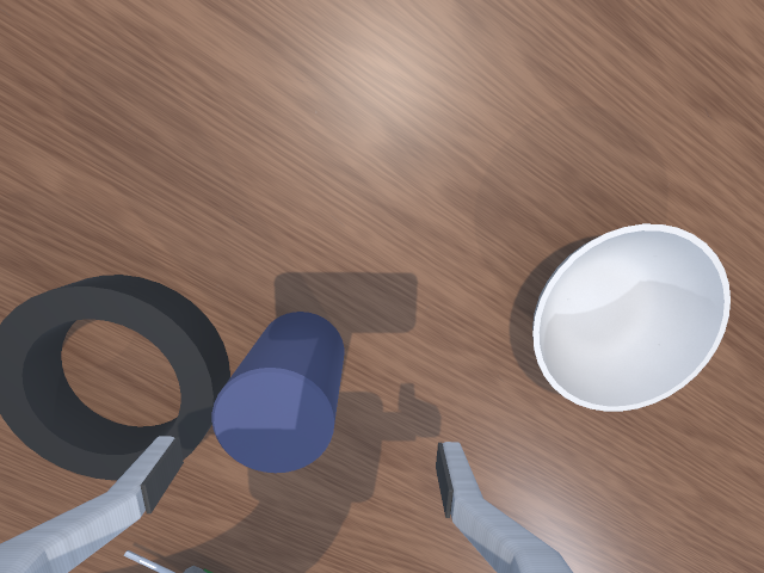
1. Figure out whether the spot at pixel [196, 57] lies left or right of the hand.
left
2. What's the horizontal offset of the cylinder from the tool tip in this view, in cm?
left 1.4
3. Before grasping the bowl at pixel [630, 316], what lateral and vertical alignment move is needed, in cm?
right 16.4 and up 0.7
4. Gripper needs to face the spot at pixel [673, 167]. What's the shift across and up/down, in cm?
right 17.5 and up 8.7
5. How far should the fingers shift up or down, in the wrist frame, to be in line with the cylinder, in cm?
up 0.4
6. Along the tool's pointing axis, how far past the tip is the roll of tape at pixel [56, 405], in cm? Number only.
7.5
